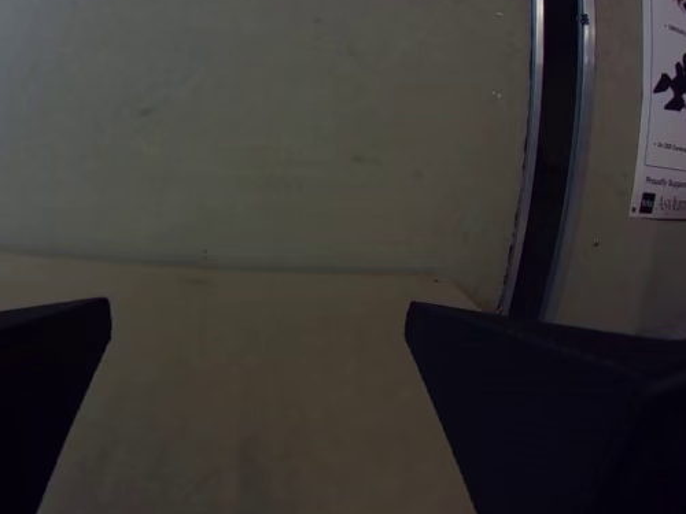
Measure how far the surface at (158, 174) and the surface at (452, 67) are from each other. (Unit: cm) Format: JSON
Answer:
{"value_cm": 38.5}
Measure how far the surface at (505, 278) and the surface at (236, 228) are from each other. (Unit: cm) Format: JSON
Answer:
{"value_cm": 38.0}
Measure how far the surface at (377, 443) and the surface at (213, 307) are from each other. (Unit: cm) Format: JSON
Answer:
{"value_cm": 23.0}
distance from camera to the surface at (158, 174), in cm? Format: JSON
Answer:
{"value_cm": 52.2}
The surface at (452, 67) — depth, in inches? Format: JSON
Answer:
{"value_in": 21.5}
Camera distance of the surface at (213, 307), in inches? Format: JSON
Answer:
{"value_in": 17.8}
